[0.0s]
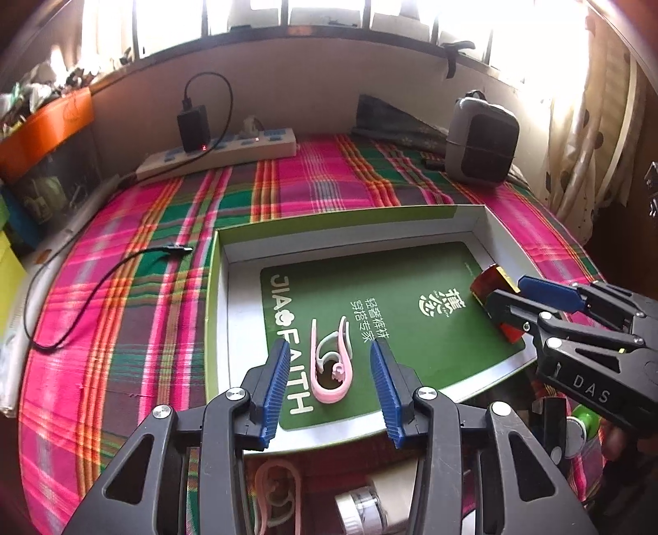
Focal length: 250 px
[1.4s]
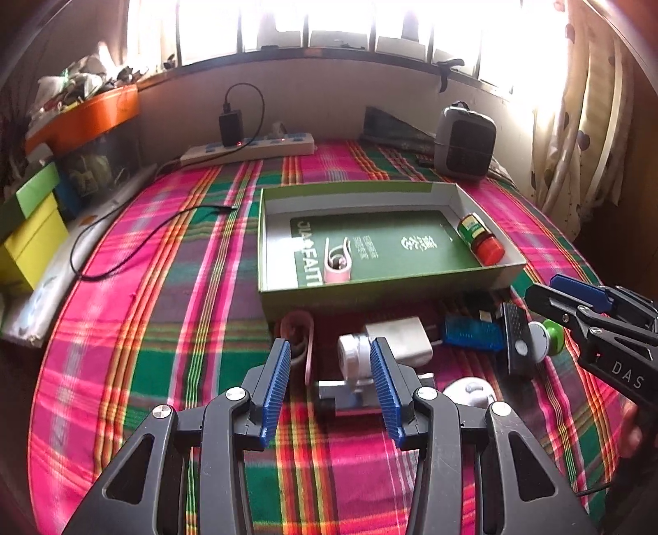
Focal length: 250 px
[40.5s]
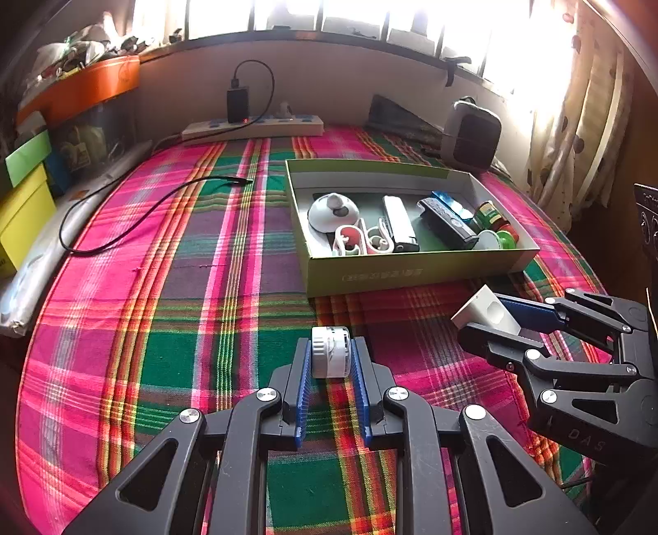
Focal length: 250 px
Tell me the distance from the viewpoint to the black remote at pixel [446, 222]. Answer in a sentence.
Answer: That's 8.4in.
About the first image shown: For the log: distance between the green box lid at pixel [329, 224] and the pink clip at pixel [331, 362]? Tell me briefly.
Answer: Estimated: 4.0in.
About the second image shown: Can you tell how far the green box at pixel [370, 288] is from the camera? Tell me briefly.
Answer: Around 6.7in.
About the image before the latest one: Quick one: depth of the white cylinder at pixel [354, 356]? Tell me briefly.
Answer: About 5.5in from the camera.
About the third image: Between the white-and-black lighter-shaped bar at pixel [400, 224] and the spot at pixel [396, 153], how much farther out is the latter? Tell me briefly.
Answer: Just about 7.0in.
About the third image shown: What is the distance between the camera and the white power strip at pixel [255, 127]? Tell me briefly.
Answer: Depth: 14.6in.
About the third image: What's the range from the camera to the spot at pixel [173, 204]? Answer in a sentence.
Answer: It's about 9.0in away.
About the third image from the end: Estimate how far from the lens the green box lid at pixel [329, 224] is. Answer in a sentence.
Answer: I'd estimate 7.5in.
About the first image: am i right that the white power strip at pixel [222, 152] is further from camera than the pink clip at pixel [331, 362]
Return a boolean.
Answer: true
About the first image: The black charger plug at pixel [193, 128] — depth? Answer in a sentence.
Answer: The camera is 11.2in from the black charger plug at pixel [193, 128].
